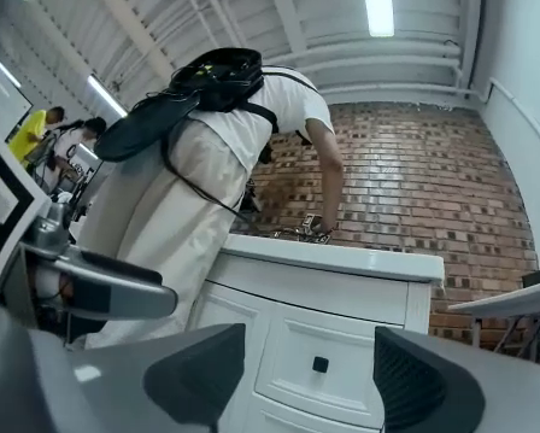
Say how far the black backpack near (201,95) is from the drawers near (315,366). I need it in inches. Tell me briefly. roughly 29.4 inches
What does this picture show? A person wearing a black backpack leans over a white cabinet in a room with a brick wall, seen from a gripper-mounted camera.
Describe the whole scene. A person in a white top and light trousers bends over a white cabinet, with a black pack on their back. Behind them is a brick-patterned wall under a white ceiling with pipes and lights, and other people are visible at the left. The dark-tipped jaws of a gripper frame the bottom of the view.
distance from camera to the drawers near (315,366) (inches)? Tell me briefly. 11.3 inches.
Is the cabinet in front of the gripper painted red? No, the cabinet is white.
